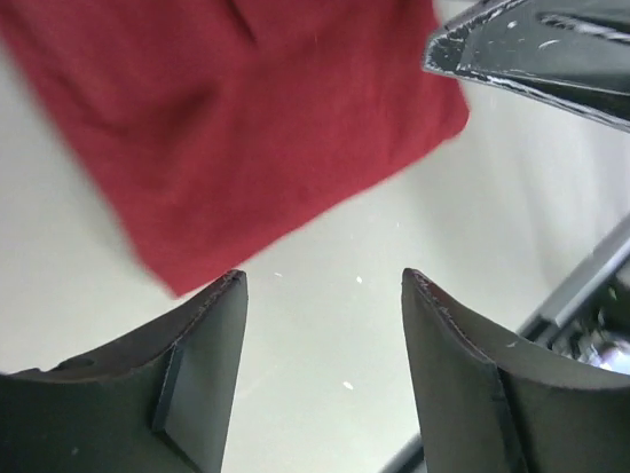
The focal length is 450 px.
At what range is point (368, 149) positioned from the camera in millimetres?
259

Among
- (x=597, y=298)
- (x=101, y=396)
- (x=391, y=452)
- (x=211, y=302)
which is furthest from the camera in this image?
(x=597, y=298)

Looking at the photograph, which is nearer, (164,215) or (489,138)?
(164,215)

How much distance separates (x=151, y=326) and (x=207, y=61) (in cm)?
15.5

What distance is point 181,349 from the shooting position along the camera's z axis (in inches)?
3.35

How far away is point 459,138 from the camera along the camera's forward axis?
0.330m

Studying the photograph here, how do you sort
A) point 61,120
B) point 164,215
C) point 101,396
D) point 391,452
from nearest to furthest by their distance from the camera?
point 101,396 < point 61,120 < point 164,215 < point 391,452

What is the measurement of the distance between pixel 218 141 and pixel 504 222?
27.2 cm

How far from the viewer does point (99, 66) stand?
0.191m

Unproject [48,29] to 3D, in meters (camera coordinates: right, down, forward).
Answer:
(-0.108, -0.084, 0.179)

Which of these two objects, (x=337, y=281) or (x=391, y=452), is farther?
(x=391, y=452)

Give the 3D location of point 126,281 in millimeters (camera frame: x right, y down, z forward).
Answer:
(-100, 24, 239)

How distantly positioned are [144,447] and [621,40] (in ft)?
0.502

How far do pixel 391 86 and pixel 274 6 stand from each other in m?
0.082

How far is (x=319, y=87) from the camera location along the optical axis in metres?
0.240

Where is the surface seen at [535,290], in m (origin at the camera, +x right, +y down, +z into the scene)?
(0.223, 0.054, 0.450)

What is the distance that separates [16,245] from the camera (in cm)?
20.8

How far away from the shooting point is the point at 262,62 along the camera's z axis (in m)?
0.223

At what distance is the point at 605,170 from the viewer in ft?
1.469

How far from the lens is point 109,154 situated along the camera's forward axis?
20.4 centimetres

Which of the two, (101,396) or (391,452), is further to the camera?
(391,452)

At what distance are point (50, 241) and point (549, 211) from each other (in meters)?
0.406

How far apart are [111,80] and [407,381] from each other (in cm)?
32.3
